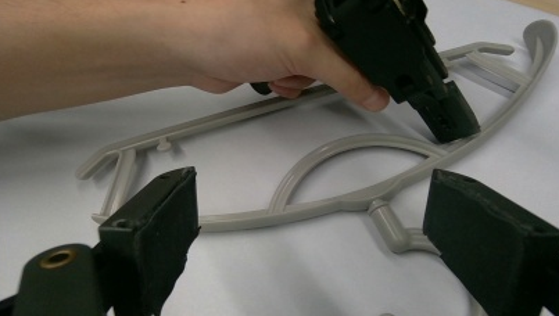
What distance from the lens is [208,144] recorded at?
22.6 centimetres

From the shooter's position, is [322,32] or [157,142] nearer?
[322,32]

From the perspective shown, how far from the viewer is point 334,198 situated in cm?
18.6

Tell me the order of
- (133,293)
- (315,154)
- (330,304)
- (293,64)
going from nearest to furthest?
1. (133,293)
2. (330,304)
3. (293,64)
4. (315,154)

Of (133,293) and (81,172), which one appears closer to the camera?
(133,293)

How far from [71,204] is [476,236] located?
0.750 feet

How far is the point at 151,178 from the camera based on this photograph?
0.692ft

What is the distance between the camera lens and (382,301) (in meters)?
0.152

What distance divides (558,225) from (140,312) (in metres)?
0.216

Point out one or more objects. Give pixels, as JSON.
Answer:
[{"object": "hanger", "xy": [348, 143]}]

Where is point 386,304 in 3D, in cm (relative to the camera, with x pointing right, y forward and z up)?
(5.4, 15.1, -7.4)

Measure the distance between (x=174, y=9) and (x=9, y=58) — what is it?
0.345 ft

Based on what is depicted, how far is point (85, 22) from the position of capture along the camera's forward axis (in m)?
0.180

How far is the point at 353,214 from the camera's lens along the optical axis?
0.184 metres

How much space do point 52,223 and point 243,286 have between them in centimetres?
13.5

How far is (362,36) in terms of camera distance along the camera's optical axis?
158 mm

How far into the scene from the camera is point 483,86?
246 millimetres

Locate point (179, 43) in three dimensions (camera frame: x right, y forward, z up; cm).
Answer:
(-5.9, 18.0, 6.8)
